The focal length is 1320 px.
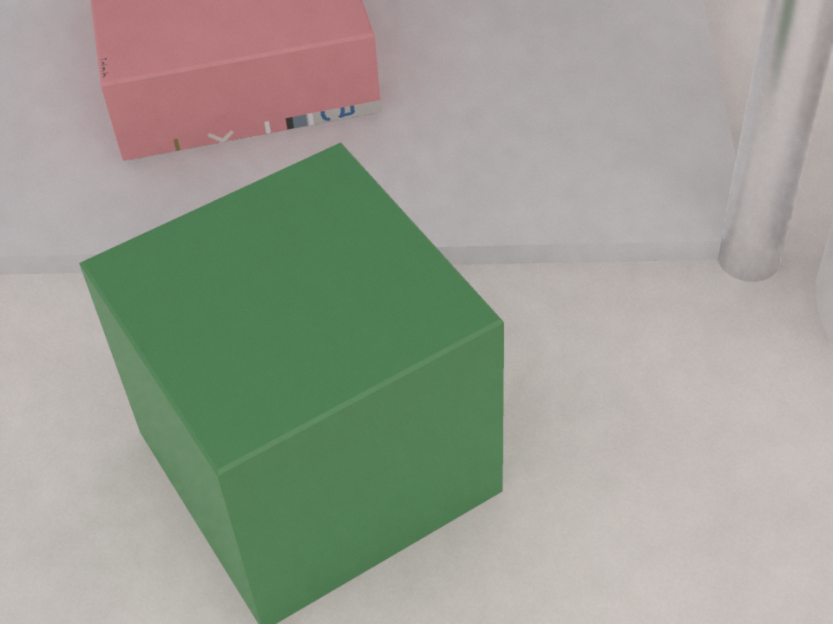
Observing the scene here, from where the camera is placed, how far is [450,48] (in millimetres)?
397

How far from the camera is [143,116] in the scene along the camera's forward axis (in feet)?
1.183

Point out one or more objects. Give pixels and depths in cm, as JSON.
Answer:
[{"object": "block", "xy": [306, 376], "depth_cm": 25.0}]

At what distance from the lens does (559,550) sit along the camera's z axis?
29.4cm

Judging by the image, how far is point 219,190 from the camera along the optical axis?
14.27 inches

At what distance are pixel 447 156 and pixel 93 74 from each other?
11.3 cm

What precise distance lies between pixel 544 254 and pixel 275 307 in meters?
0.107

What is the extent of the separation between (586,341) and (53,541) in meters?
0.137

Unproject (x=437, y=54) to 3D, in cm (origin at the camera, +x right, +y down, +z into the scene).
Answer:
(0.6, -7.7, 39.6)

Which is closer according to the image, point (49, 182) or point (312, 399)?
point (312, 399)

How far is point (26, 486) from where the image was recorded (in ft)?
1.022

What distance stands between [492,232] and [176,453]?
4.45 inches

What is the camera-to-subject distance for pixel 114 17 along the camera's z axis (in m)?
0.368

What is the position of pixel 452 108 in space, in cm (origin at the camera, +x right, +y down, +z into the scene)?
(1.0, -5.8, 38.0)

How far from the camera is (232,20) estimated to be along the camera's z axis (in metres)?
0.364

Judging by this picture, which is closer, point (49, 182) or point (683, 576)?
point (683, 576)

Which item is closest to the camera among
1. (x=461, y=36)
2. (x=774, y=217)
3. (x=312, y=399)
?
(x=312, y=399)

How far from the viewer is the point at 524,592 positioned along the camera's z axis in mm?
288
